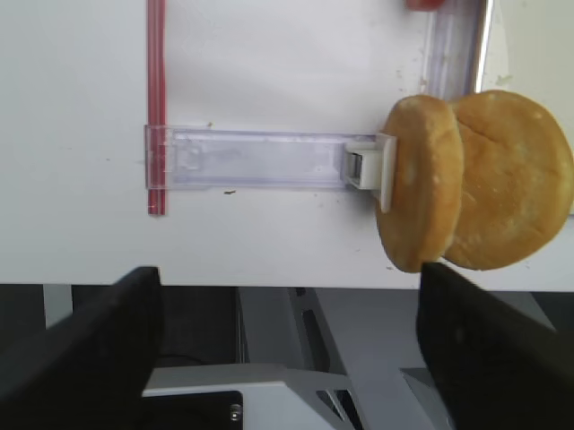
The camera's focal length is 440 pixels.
Please estimate how far the red strip lies ahead of the gripper tips along its pointing axis. Report lengths in cm.
15.5 cm
right shift needed to reach the red strip? True or false?
False
